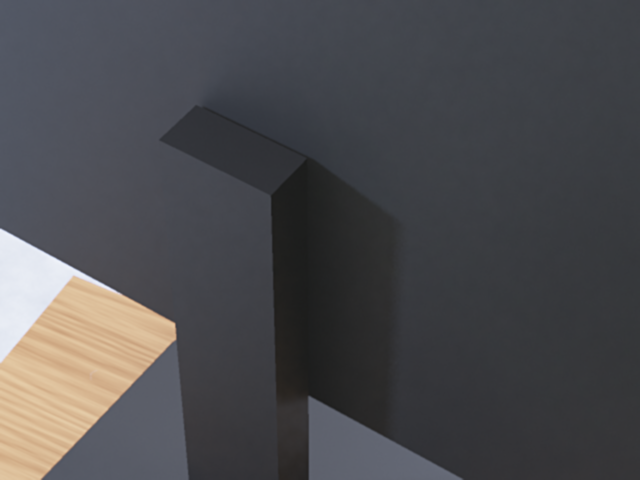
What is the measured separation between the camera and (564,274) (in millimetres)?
678

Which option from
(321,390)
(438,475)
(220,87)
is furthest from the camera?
(438,475)

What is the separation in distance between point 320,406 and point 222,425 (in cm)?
14.0

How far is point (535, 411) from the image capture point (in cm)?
74.2

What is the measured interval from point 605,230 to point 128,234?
269 mm

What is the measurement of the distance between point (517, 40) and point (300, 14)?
9.5 cm

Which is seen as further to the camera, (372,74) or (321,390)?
(321,390)

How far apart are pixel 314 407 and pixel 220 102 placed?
0.934 ft

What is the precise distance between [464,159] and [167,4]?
0.137m

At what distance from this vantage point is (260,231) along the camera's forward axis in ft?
2.389

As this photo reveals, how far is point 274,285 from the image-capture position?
2.455 ft

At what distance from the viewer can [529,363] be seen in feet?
2.377

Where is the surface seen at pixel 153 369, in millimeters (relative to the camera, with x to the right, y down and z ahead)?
(-91, 71, 995)

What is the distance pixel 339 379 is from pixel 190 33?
0.182 m

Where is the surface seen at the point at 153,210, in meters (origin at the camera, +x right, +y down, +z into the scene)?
(-0.074, -0.013, 0.815)

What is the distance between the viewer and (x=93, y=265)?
0.877 metres

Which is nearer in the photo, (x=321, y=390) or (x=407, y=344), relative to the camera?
(x=407, y=344)

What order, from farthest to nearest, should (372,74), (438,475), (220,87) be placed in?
1. (438,475)
2. (220,87)
3. (372,74)

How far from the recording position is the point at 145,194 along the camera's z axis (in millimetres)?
811

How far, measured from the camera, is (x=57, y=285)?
219.8 cm

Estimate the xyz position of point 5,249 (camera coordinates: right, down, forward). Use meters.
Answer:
(-0.386, 0.012, 2.238)

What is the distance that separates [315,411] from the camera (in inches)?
38.42

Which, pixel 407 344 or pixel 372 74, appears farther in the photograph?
pixel 407 344
